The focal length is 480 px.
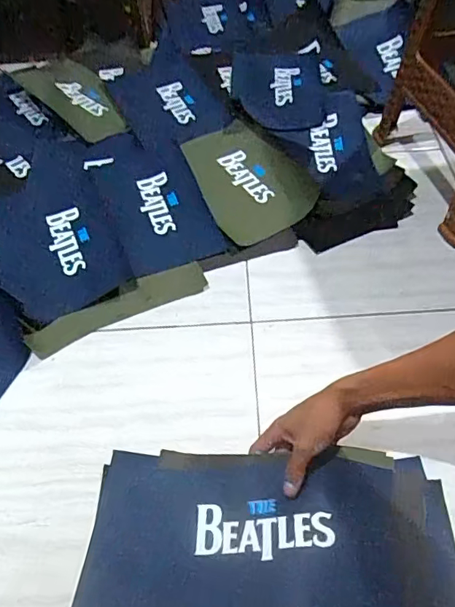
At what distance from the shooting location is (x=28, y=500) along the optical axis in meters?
0.57

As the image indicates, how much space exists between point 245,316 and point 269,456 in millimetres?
243

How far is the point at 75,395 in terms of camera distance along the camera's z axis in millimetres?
669

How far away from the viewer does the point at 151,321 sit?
2.434 ft

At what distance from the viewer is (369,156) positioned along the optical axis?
0.98 meters

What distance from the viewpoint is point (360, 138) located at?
101.1 centimetres

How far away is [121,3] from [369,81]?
24.86 inches

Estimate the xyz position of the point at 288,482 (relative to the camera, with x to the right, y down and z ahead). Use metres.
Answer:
(0.069, 0.202, 0.502)

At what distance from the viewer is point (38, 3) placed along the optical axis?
1.22 m

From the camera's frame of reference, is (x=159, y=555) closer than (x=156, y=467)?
Yes

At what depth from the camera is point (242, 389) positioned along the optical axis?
650 mm

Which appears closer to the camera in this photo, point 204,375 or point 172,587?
point 172,587

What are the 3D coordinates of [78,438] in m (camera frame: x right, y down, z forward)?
(-0.193, 0.185, 0.617)

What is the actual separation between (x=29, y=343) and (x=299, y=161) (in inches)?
23.78

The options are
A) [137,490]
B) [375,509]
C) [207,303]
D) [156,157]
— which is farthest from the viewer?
[156,157]

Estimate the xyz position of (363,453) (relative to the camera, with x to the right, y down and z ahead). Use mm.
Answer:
(166, 188, 556)

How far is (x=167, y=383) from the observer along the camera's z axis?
668 millimetres

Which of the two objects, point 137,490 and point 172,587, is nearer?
point 172,587

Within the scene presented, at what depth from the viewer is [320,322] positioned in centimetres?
72.5

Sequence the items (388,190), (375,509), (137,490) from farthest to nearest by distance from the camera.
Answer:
(388,190) → (137,490) → (375,509)

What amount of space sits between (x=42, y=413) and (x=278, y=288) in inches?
15.62

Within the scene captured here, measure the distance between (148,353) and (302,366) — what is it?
0.22 m

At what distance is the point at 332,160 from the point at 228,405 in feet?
1.90
